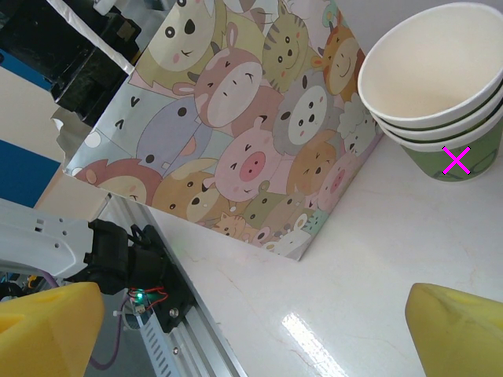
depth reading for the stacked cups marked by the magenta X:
23.6cm.
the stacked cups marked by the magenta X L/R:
Right.
